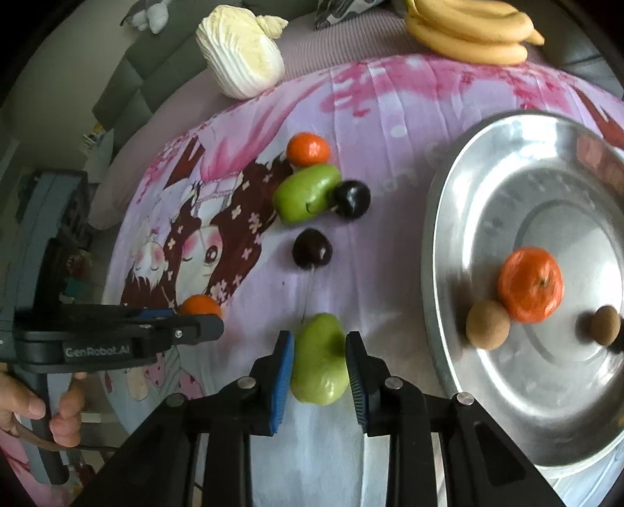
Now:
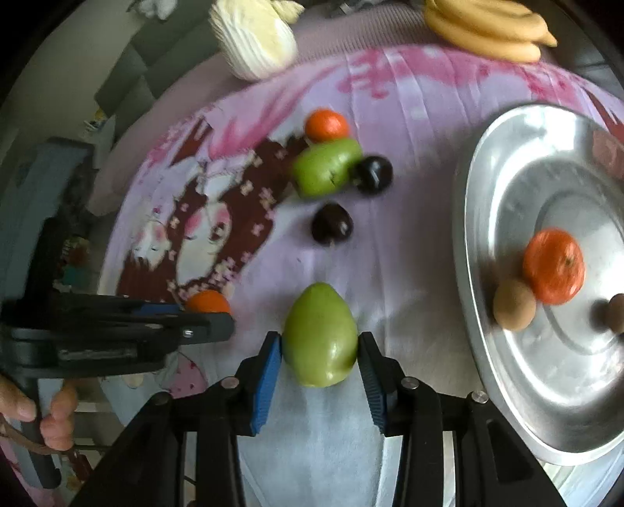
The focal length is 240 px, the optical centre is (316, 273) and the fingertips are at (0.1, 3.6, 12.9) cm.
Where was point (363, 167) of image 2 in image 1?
[340, 193]
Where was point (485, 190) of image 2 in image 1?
[461, 209]
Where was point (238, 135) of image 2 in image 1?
[228, 157]
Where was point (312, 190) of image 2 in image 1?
[293, 217]
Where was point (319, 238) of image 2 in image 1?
[301, 262]
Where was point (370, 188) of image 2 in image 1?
[348, 213]
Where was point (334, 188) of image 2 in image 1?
[312, 215]
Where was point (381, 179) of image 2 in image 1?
[358, 205]
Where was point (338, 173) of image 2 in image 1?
[315, 201]
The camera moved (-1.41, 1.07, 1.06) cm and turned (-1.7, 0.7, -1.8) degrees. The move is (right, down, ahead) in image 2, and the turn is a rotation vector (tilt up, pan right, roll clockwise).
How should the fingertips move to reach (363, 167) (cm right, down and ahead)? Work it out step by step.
In image 1: (340, 193)
Lens distortion: too large to triangulate
Depth by eye ≈ 14.0 cm
Right of the camera ≈ 3.0 cm
Down from the camera ≈ -6.8 cm
From the fingertips = (right, down, depth) - fingertips = (3.0, -6.8, 14.0) - (0.1, 3.6, 12.9) = (2.9, -10.4, 1.1) cm
Would closing now pinch that exact spot? no
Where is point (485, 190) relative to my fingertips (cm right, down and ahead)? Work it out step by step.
In image 1: (461, 209)
Lens distortion: too large to triangulate
Depth by eye ≈ 10.9 cm
Right of the camera ≈ 9.9 cm
Down from the camera ≈ -4.9 cm
From the fingertips = (right, down, depth) - fingertips = (9.9, -4.9, 10.9) - (0.1, 3.6, 12.9) = (9.8, -8.5, -2.0) cm
Would closing now pinch that exact spot? no
